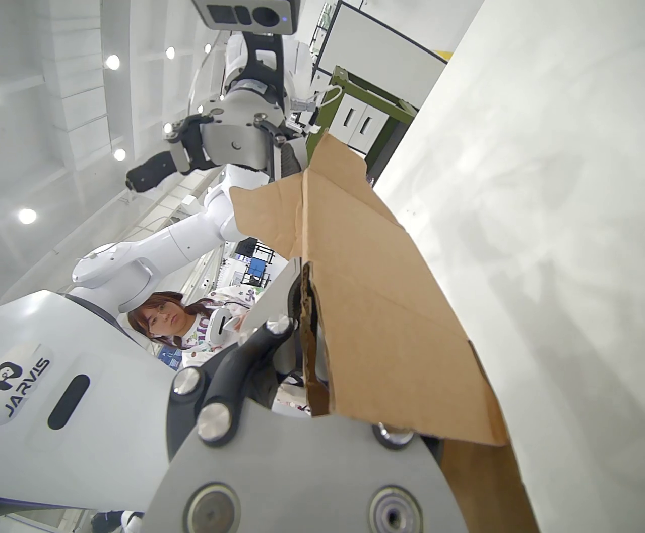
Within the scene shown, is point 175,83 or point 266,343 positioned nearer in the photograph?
point 266,343

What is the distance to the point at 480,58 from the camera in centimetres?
32.4

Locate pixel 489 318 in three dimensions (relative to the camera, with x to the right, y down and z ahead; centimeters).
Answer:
(15.8, 6.3, 21.5)

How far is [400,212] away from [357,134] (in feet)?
3.80

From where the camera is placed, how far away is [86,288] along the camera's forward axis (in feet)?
1.37

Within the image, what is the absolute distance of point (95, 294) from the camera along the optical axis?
416 millimetres

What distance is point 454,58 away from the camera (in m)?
0.39

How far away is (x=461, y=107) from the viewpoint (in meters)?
0.34

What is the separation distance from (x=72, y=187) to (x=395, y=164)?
522.0cm

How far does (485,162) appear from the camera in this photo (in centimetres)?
27.0

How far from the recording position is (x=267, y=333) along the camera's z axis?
8.0 cm

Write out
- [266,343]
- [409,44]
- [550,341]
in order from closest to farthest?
[266,343]
[550,341]
[409,44]

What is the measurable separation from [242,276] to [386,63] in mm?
4788

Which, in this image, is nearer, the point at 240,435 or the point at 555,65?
the point at 240,435

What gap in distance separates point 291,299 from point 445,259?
25.8 centimetres

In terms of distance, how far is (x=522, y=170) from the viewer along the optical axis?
223 mm

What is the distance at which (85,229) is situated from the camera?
389.7 centimetres

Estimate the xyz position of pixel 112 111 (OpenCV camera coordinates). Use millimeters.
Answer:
(-3546, -2374, 3886)

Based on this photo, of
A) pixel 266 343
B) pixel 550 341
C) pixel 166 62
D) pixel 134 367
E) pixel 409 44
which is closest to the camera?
pixel 266 343

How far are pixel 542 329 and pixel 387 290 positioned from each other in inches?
6.56

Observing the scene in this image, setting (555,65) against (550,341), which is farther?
(555,65)

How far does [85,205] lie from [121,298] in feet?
16.57

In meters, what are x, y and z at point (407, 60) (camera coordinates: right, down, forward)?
(0.432, -0.917, 1.129)
